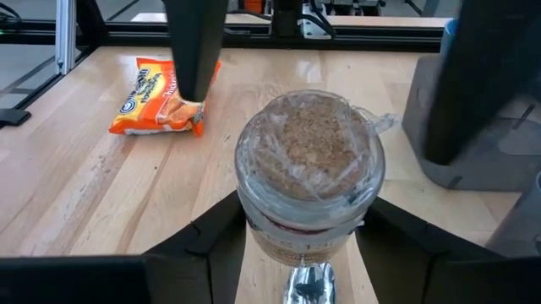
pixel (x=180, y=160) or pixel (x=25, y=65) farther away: pixel (x=25, y=65)
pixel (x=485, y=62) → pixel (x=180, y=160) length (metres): 0.29
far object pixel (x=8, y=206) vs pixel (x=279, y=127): pixel (x=8, y=206)
